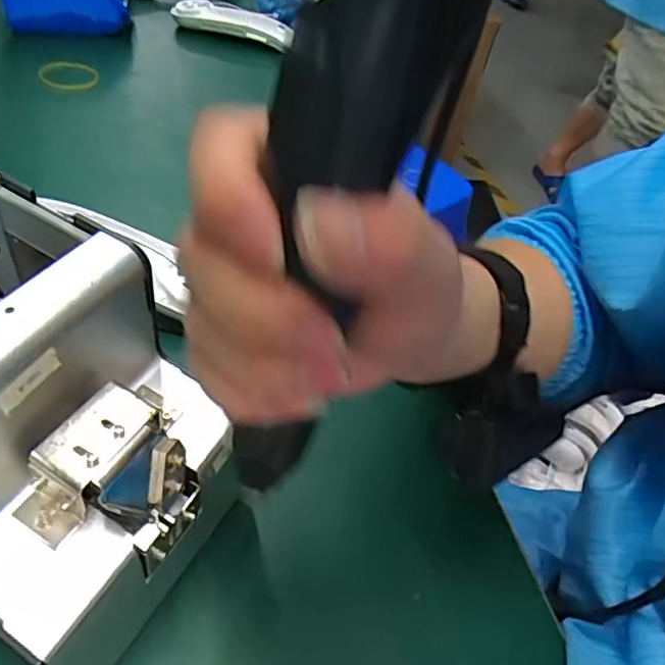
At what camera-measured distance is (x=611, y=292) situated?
0.958 feet

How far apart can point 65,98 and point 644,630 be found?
627 mm

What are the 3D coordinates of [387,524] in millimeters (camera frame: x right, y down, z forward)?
(28, 101, 321)

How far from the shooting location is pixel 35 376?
21.2cm

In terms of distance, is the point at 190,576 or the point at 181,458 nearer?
the point at 181,458

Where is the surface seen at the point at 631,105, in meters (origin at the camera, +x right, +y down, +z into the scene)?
(0.738, -0.563, 1.486)

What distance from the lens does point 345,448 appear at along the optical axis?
0.324 m

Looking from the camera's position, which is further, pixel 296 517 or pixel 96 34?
pixel 96 34

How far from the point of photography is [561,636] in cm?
31.2

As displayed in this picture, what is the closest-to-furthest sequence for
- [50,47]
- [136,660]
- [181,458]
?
[181,458], [136,660], [50,47]

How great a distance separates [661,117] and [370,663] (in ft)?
5.338

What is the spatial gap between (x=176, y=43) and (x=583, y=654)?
27.55 inches

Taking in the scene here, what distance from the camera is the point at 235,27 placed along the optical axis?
0.688 m

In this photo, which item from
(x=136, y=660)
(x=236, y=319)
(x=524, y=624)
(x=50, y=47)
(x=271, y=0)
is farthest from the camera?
(x=271, y=0)

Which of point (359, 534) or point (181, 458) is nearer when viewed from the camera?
point (181, 458)

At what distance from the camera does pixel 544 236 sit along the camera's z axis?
330 millimetres

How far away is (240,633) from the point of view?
0.299 metres

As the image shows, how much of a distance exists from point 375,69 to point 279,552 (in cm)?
25.5

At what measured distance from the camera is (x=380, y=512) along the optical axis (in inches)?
12.68

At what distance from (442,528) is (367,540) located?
4.0cm

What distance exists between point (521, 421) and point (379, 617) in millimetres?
127

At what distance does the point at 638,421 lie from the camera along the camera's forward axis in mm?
354

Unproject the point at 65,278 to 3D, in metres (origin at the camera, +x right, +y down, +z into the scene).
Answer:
(-0.102, -0.020, 0.222)
